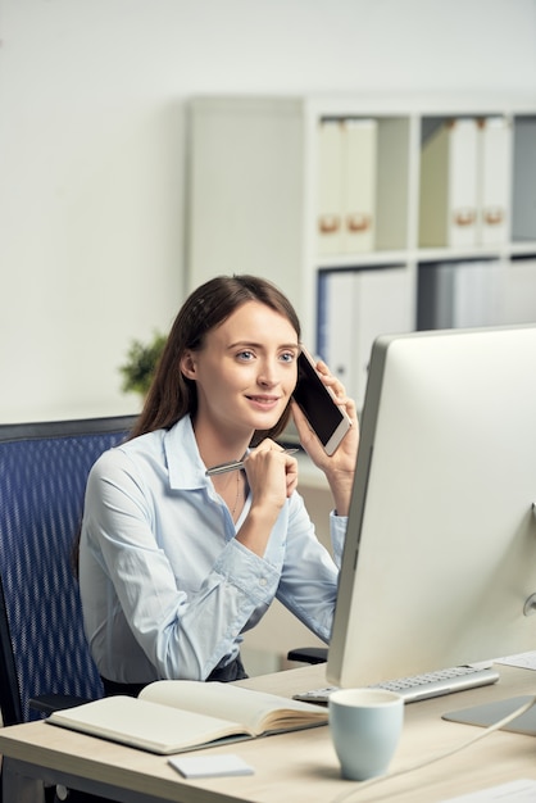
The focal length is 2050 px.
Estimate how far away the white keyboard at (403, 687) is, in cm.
248.5
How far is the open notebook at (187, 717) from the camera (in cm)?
219.6
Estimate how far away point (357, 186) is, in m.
5.595
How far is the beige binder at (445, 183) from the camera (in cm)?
601.7
